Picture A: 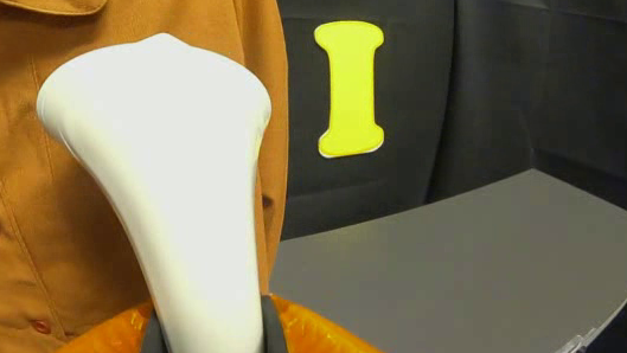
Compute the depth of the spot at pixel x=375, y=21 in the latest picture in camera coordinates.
Roughly 794 mm from the viewpoint.

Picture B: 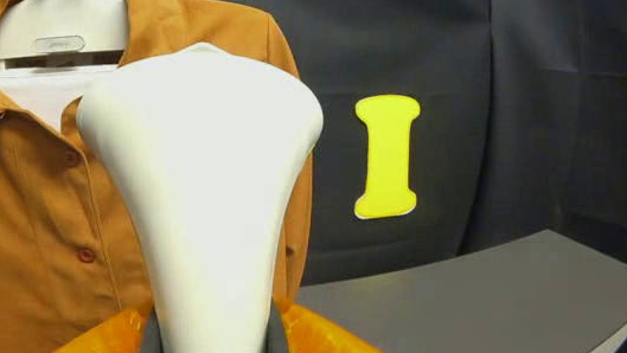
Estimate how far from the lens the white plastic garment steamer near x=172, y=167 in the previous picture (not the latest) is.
It's about 115 mm away.

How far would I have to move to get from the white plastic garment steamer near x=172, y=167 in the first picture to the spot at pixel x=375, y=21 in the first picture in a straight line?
Straight line: 803 mm.

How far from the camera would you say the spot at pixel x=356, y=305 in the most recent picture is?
It's 457 mm away.

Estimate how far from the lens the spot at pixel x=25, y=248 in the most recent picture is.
Estimated at 259 mm.

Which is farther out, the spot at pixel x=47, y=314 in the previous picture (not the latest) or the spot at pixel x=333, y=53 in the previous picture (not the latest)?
The spot at pixel x=333, y=53 in the previous picture (not the latest) is more distant.

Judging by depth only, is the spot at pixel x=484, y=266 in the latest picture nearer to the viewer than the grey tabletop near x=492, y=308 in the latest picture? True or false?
false

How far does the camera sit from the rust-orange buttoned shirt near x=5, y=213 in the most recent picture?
Depth: 249 mm.

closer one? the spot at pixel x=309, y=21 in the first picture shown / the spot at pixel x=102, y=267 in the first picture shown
The closer one is the spot at pixel x=102, y=267 in the first picture shown.

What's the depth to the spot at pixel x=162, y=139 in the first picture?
About 115 mm from the camera.

